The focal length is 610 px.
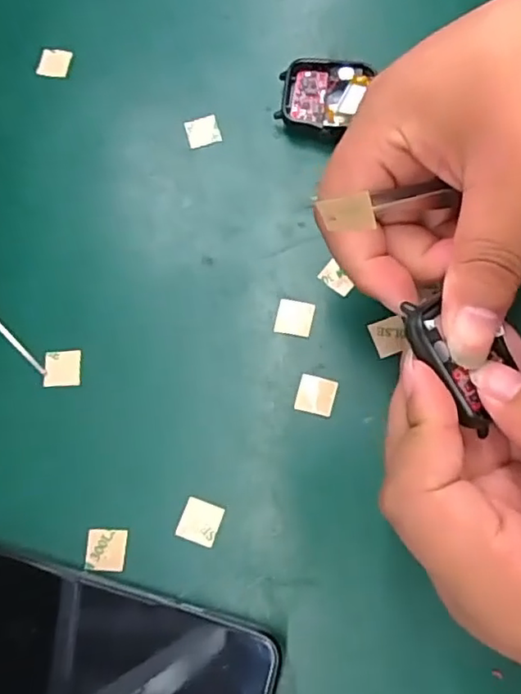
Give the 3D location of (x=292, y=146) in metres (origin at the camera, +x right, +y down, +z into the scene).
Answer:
(0.016, -0.095, 0.286)

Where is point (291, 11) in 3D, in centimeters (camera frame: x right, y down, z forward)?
(1.6, -17.1, 30.6)

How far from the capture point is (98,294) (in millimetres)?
273

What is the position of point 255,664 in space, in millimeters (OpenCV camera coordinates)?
(-1, 110, 211)

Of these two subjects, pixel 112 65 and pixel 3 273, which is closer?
pixel 3 273

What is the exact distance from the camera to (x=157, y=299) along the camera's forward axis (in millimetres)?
270

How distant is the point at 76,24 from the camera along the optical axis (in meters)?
0.32

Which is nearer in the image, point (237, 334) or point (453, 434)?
point (453, 434)

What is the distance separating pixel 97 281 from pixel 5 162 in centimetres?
8.1

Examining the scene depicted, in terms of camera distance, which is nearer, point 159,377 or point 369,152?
point 369,152

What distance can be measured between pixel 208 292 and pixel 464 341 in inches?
4.75

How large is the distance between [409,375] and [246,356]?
0.294 feet

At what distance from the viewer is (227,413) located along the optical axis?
0.25 m

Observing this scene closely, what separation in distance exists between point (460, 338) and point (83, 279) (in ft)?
0.55

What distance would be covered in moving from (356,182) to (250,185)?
0.303 ft

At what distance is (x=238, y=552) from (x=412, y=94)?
0.18 metres

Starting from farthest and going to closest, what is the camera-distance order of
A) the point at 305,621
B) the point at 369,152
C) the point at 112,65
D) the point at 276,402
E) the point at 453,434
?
the point at 112,65
the point at 276,402
the point at 305,621
the point at 369,152
the point at 453,434

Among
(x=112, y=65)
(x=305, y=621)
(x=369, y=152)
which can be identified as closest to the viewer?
(x=369, y=152)

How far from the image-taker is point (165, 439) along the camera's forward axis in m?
0.25

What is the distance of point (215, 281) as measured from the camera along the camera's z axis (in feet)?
0.88

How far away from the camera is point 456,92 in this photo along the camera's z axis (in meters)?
0.18

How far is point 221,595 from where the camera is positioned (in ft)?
0.76

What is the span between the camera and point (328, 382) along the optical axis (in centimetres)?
25.2
